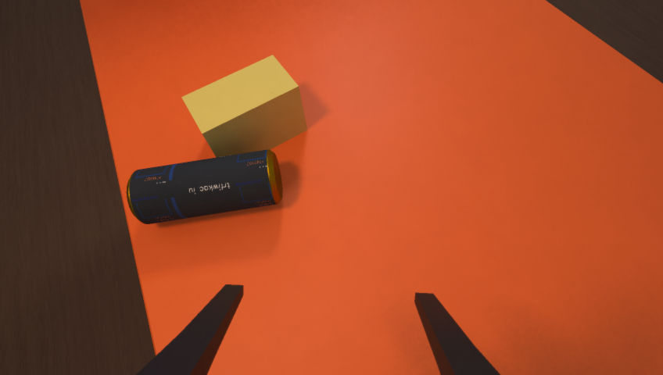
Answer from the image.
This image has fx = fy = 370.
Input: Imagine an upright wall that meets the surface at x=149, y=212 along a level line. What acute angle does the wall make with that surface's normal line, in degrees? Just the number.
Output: 67
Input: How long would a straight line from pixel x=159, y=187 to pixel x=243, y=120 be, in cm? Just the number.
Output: 9.7
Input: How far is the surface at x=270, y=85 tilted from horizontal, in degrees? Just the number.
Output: 0
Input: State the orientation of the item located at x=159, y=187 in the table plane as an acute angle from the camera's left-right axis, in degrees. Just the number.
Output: 8
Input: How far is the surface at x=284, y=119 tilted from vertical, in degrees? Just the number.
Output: 0
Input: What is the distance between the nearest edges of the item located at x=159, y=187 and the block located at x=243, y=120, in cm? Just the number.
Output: 0.5
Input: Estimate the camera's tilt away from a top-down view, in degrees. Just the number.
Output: 31
